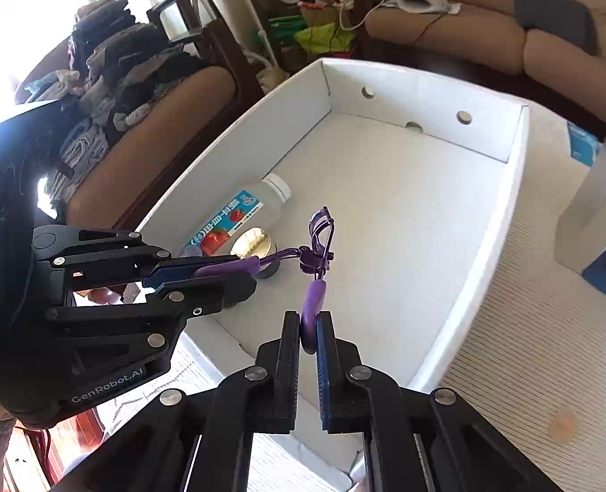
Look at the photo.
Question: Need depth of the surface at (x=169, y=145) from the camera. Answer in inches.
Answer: The depth is 30 in.

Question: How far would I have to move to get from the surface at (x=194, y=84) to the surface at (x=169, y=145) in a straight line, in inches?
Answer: About 9 in, straight-line.

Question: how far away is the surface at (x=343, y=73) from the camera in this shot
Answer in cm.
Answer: Maybe 36 cm.

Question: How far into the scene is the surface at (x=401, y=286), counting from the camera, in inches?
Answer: It's roughly 10 in from the lens.

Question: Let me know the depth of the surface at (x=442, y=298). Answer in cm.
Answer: I'd say 25 cm.

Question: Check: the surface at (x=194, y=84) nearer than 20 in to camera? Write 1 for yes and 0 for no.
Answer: 0

